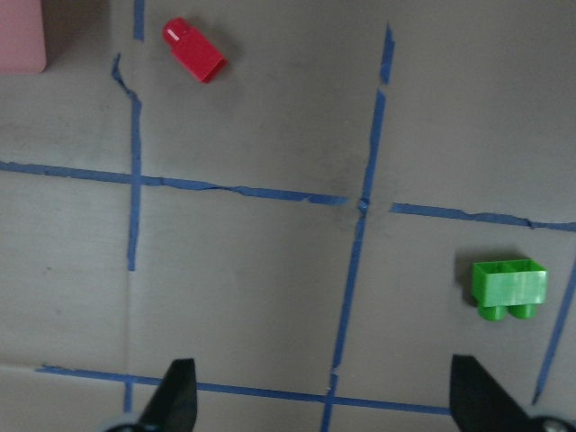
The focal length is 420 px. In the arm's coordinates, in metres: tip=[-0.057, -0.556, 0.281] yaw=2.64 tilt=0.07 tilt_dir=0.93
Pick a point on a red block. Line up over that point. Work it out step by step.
Red block: pixel (193, 49)
Where the gripper would land: (304, 221)
Offset right in the image ≈ -0.096 m
Offset up in the image ≈ 0.166 m
Image right, in the arm's axes = (cos(yaw), sin(yaw)) = (cos(2.64), sin(2.64)) = (-0.877, 0.481)
Image up, in the arm's axes = (-sin(yaw), cos(yaw)) = (-0.481, -0.877)
Move = offset right × image right + offset up × image up = -0.096 × (-0.877, 0.481) + 0.166 × (-0.481, -0.877) = (0.004, -0.192) m
Goal = tip + move = (-0.057, -0.556) + (0.004, -0.192) = (-0.053, -0.748) m
Length of the move = √(0.004² + (-0.192)²) = 0.192 m
Already lined up (within 0.02 m)? 0.192 ≥ 0.02, so no
